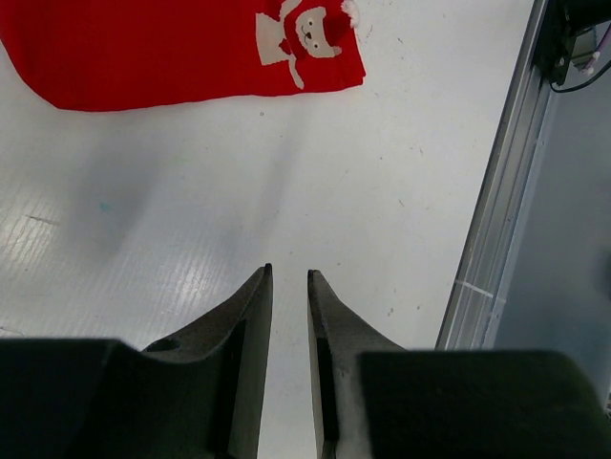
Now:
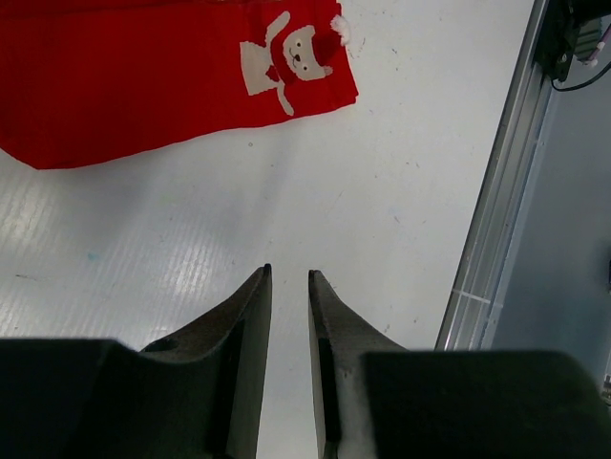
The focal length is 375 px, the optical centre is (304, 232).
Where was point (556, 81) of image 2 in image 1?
[554, 84]
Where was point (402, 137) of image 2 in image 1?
[406, 123]
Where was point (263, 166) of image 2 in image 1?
[273, 136]
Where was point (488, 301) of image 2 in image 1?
[491, 295]
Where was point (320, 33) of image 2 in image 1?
[330, 15]
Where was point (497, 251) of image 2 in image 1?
[499, 246]
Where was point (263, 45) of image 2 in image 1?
[277, 19]
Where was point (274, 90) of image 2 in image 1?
[286, 62]
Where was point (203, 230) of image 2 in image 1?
[213, 192]
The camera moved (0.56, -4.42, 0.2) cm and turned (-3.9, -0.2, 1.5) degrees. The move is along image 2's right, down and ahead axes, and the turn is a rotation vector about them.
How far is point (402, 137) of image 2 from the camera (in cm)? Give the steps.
Same point in image 1: (406, 123)
Lens distortion: small
With the camera's turn undone = (406, 123) rotated by (3.9, 0.2, -1.5) degrees = (406, 92)
Parallax in y = 92 - 137 = -45 px
Pixels from centre = 92 - 232 = -140 px
Depth = (focal length × move down - pixels from centre × move ahead) / parallax = (375 × (-4.42) - (-140) × 0.2) / (-45) = (-1657.5 - (-28)) / (-45) = -1629.5 / (-45) = 36.2 cm
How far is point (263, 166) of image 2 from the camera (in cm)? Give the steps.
Same point in image 1: (273, 136)
Lens distortion: small
With the camera's turn undone = (273, 136) rotated by (3.9, 0.2, -1.5) degrees = (271, 109)
Parallax in y = 109 - 166 = -57 px
Pixels from centre = 109 - 232 = -123 px
Depth = (focal length × move down - pixels from centre × move ahead) / parallax = (375 × (-4.42) - (-123) × 0.2) / (-57) = (-1657.5 - (-24.6)) / (-57) = -1632.9 / (-57) = 28.6 cm
